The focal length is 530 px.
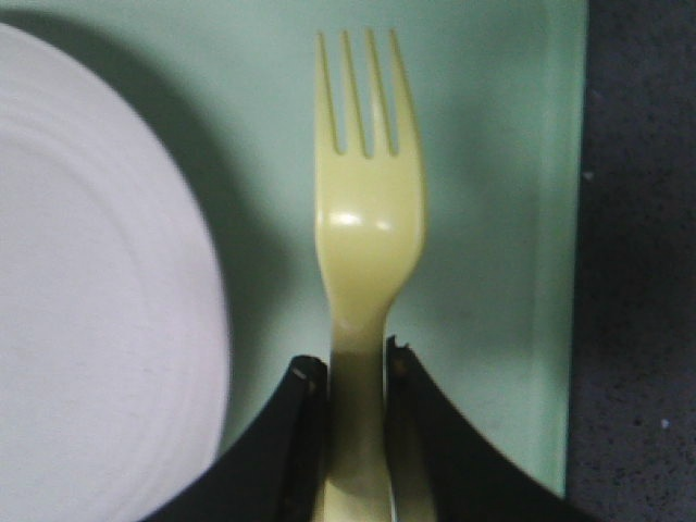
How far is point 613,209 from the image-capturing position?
184mm

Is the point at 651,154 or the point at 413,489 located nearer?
the point at 413,489

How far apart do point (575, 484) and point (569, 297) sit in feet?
0.222

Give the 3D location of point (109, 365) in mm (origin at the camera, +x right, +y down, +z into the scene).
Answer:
(-86, 43, 198)

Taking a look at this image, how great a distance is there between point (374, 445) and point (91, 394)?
0.443 ft

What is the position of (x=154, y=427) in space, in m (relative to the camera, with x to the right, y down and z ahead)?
(-0.069, 0.065, 0.196)

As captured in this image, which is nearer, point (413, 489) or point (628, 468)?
point (413, 489)

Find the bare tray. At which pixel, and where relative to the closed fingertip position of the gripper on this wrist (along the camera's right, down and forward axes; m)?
(489, 218), offset (0.047, -0.042, 0.070)

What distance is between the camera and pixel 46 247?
197 mm

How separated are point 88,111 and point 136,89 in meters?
0.019

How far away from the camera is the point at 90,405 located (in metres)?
0.200

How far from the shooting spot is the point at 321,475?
9.7cm

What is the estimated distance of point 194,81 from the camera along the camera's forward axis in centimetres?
19.0

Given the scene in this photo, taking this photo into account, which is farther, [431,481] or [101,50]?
[101,50]

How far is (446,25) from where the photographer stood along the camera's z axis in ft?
0.603

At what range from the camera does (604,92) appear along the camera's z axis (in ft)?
0.598

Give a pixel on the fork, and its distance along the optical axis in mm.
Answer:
(369,218), 112 mm

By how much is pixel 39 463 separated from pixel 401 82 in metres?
0.194

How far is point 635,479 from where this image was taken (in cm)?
19.0
